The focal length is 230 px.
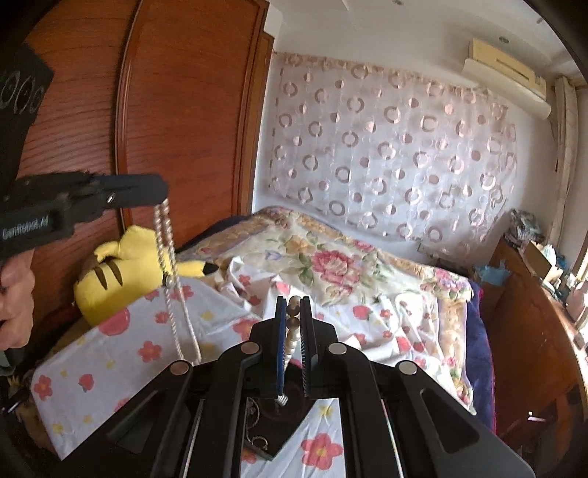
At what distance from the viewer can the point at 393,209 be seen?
71.78 inches

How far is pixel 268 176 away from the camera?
2235 mm

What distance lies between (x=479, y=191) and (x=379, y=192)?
919mm

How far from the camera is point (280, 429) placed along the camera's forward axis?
229mm

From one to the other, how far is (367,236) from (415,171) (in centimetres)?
75.0

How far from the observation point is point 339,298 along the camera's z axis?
0.891 m

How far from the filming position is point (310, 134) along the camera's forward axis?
1.870 metres

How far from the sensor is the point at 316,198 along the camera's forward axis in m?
2.116

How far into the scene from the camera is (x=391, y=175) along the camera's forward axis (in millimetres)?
1713

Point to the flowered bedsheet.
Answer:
(110, 353)

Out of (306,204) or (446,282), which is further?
(306,204)

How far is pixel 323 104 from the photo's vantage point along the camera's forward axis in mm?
1696

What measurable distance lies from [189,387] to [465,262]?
2222 millimetres

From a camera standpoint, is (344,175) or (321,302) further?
(344,175)

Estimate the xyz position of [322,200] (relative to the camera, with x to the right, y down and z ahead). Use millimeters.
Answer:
(281, -441, 2094)

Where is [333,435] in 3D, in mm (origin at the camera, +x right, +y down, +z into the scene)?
(56, 261, 231)

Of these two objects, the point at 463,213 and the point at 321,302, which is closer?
the point at 321,302

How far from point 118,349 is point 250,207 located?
2.184 meters
